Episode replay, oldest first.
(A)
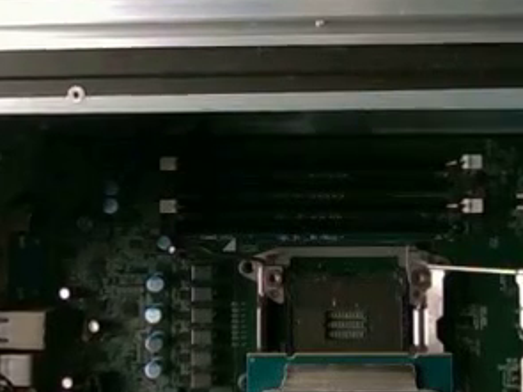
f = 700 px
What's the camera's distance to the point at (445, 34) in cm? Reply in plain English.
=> Somewhere near 35.8 centimeters.
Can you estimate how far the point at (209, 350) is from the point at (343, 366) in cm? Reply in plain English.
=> Roughly 17.7 centimeters.
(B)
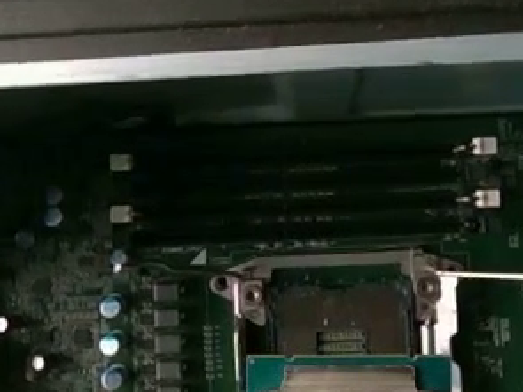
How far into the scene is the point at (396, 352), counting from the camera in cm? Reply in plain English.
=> Close to 28.1 centimeters.
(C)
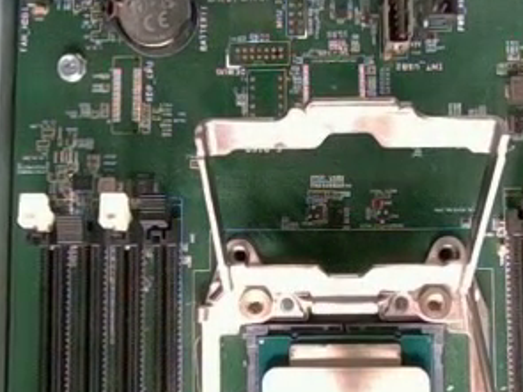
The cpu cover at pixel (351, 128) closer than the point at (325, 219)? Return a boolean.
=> true
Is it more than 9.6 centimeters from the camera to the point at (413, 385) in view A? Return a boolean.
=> true
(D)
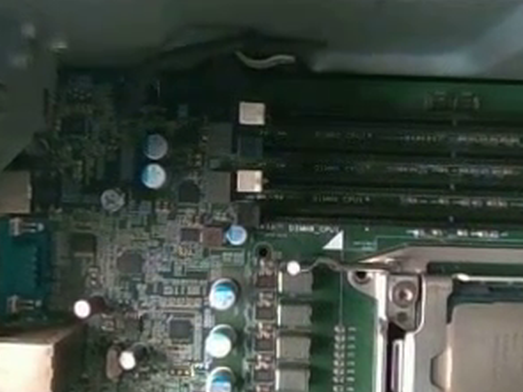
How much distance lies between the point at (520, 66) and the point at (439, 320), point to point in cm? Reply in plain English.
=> 8.1 centimeters or so.
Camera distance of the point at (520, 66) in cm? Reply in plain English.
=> About 19.6 centimeters.
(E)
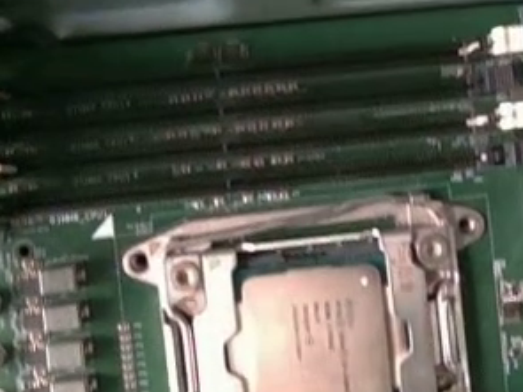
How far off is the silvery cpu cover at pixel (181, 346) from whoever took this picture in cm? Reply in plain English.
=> Looks like 19.9 centimeters.
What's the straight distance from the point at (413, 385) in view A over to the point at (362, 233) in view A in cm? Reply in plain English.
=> Close to 18.5 centimeters.
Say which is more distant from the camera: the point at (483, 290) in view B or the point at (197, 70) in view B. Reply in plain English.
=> I'd go with the point at (483, 290) in view B.
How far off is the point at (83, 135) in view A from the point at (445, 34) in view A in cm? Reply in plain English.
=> 19.1 centimeters or so.
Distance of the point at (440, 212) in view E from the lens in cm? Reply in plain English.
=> Close to 19.7 centimeters.
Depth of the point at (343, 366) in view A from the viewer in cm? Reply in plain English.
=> Close to 17.4 centimeters.
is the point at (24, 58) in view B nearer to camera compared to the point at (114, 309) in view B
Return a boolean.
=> true
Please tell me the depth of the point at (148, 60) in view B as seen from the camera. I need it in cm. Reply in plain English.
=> Depth: 14.3 centimeters.
